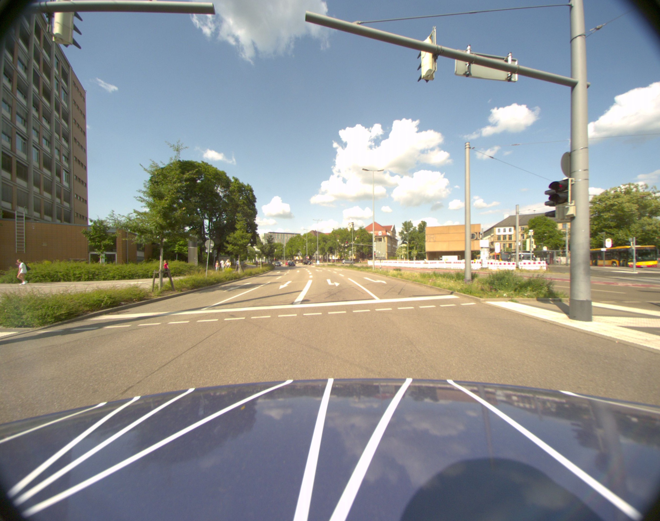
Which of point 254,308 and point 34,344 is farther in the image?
point 254,308

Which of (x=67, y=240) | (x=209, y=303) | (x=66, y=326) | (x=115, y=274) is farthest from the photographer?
(x=67, y=240)

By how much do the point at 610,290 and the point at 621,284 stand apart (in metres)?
4.54

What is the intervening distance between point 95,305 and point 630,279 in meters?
29.4

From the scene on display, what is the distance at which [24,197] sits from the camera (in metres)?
30.4

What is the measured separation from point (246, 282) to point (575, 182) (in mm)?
18714

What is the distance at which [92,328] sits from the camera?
20.9ft

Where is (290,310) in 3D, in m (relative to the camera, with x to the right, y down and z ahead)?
(-1.37, 1.58, 7.74)

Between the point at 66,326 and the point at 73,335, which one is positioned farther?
the point at 66,326

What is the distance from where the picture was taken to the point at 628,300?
8656 mm

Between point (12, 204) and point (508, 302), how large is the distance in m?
50.1

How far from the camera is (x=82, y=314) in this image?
717 centimetres

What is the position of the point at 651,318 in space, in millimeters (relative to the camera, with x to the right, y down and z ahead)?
(8240, 1438, 5969)

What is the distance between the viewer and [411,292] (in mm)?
10684

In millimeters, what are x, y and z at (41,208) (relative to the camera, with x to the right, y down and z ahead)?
(-42474, -7949, 33920)

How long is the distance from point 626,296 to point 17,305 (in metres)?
20.7

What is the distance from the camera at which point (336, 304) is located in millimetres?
8543

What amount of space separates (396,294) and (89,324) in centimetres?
1062

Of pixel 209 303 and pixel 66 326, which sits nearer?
pixel 66 326

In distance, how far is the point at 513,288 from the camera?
8528 mm

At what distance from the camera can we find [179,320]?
6.87 meters

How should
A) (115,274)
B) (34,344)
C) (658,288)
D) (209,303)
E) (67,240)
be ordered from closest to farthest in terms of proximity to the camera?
1. (34,344)
2. (209,303)
3. (658,288)
4. (115,274)
5. (67,240)

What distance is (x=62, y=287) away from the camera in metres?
14.5
